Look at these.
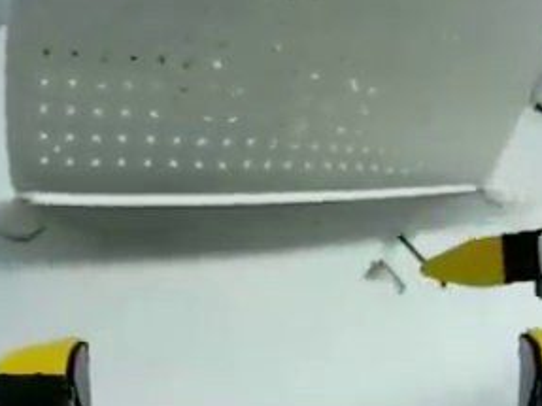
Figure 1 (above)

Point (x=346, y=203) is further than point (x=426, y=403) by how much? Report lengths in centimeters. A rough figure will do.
Approximately 23 cm.
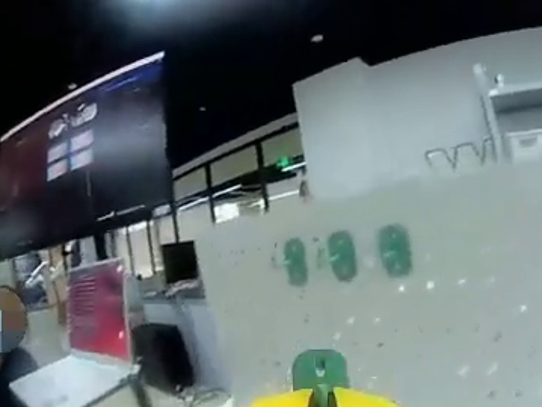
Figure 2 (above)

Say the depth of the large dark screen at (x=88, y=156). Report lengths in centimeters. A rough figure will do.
Approximately 62 cm.
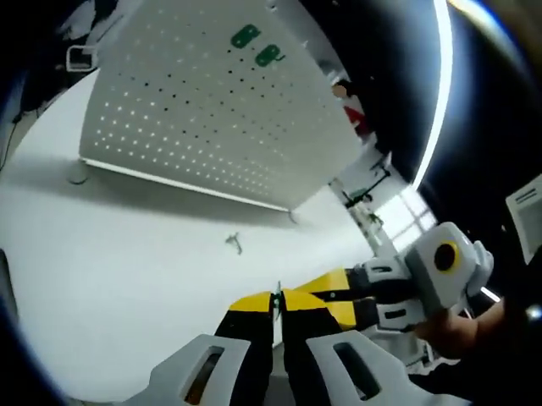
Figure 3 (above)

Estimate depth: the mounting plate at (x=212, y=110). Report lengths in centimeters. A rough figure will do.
Approximately 26 cm.
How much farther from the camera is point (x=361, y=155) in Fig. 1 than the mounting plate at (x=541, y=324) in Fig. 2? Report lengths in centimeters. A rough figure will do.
32 cm.
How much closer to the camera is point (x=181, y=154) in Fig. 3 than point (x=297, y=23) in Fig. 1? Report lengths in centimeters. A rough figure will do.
5 cm.
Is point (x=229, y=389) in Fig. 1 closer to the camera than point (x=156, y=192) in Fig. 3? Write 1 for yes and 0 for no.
1
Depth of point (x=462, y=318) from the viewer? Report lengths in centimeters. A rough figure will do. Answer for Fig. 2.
Approximately 21 cm.
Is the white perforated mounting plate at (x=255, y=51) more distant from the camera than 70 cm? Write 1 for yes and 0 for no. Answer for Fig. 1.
0
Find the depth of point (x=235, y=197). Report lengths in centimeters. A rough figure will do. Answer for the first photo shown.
Approximately 46 cm.
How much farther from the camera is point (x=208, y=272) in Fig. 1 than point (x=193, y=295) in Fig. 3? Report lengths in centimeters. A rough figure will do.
11 cm.
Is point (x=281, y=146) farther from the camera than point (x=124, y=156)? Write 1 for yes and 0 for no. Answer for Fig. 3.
1
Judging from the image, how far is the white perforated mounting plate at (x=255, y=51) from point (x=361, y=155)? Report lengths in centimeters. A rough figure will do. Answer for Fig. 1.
Approximately 20 cm.
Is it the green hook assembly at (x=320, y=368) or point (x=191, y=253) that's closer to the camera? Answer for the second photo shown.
The green hook assembly at (x=320, y=368).
